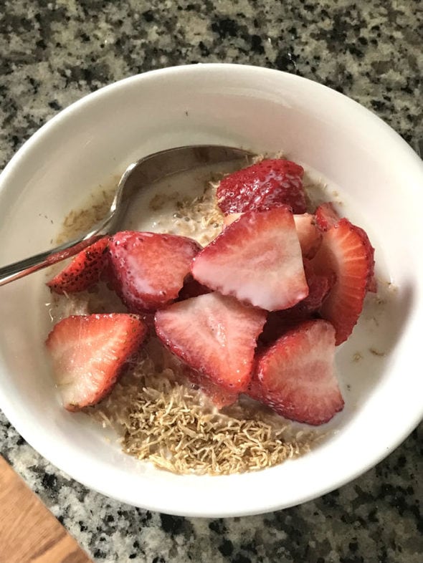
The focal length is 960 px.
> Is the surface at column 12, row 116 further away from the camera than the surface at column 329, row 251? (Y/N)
Y.
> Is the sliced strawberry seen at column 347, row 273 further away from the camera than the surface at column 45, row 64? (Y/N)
N.
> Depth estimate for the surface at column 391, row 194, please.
31.8 centimeters.
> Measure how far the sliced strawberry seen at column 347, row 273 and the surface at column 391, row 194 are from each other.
3.4 centimeters.
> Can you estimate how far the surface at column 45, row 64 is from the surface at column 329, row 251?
13.5 centimeters.
